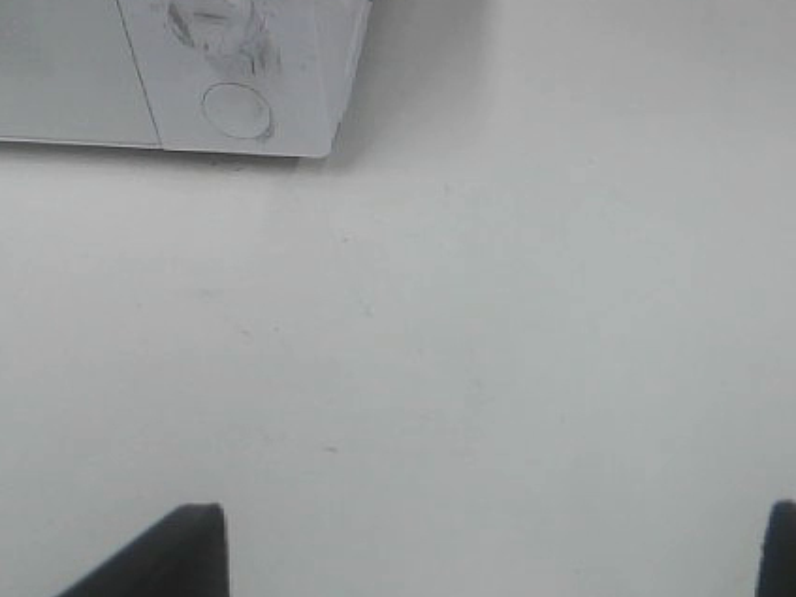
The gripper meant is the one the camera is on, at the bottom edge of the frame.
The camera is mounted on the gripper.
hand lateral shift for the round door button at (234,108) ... 13 centimeters left.
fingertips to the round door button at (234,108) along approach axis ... 41 centimeters.
